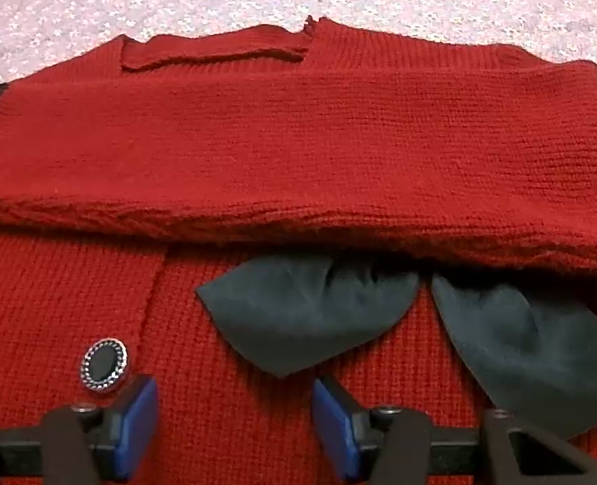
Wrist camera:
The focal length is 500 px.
1. How far off is pixel (274,185) from whoever took this picture in inches? No need to be exact.
Roughly 8 in.
2. How far off is pixel (215,124) from whoever took this picture in inches? No need to be exact.
Roughly 10 in.
3. How far off is pixel (144,327) from whoever took this picture in inches? No need to be exact.
Roughly 7 in.
4. How far off is pixel (62,258) from whoever took this picture in inches? No need to be exact.
Roughly 8 in.
5. How far off is pixel (445,56) from whoever took this picture in inches? No need to be exact.
Roughly 11 in.
